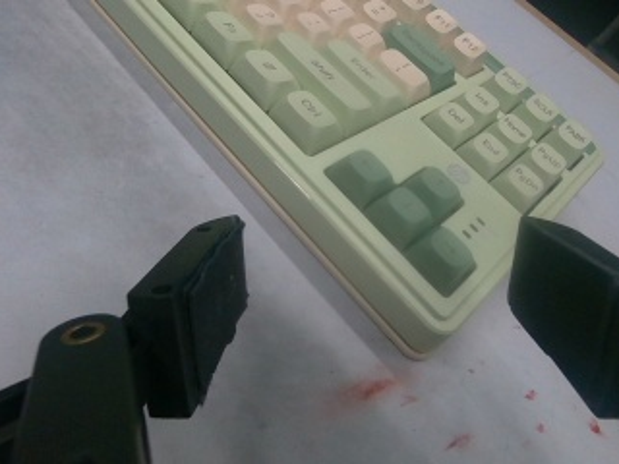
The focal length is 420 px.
**Question:** Measure the spot at x=565, y=144 to the spot at x=306, y=198, straight line. Answer in cm.
**Answer:** 12.3 centimeters

**Question:** Work out how far the spot at x=190, y=58 is from the camera's viewpoint. Answer in cm.
**Answer:** 15.7 centimeters

**Question:** Which of the spot at x=565, y=144 and the spot at x=306, y=198 is the camera farther from?
**Answer:** the spot at x=565, y=144

**Question:** What's the depth of the spot at x=283, y=434 in this frame (cm)?
**Answer:** 11.3 centimeters

**Question:** What is the depth value of the spot at x=173, y=49 (cm)?
**Answer:** 15.8 centimeters

**Question:** Checking: how far is the spot at x=283, y=434 from the spot at x=190, y=58 (cm)?
**Answer:** 13.0 centimeters

**Question:** Could you estimate how far the spot at x=521, y=68 is from the camera (cm)?
**Answer:** 29.4 centimeters

**Question:** Measure the straight-line distance from the spot at x=521, y=68 to the spot at x=173, y=49. Answer in cm.
**Answer:** 25.1 centimeters

